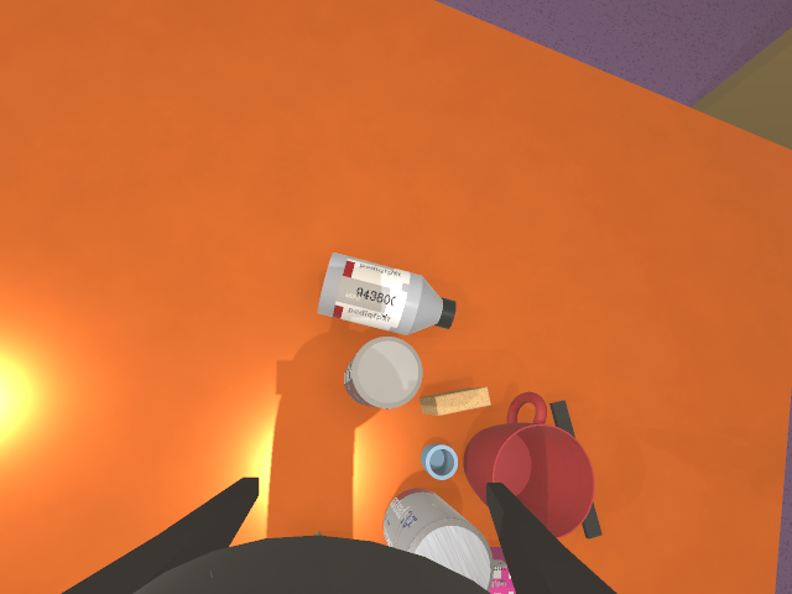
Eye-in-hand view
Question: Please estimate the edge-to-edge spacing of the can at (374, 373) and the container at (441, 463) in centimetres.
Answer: 5.9

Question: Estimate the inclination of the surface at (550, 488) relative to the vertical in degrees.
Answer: 5

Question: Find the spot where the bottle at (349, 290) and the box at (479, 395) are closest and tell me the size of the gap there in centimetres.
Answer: 6.1

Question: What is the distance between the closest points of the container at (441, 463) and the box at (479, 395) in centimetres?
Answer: 2.9

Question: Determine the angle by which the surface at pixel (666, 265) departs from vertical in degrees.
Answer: 90

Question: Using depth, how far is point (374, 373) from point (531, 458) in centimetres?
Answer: 23.3

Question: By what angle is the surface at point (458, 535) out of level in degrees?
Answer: 0

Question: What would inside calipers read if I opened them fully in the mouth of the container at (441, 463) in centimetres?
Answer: 2.4

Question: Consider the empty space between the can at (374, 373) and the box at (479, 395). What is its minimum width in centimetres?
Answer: 2.8

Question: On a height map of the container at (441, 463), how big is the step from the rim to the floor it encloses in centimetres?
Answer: 3.0

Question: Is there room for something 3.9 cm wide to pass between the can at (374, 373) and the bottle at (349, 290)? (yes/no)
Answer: No.

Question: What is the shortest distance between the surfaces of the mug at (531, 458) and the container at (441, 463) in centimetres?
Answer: 1.1

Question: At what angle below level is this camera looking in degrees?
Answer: 74

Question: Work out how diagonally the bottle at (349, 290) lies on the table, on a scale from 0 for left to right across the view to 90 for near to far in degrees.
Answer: 13

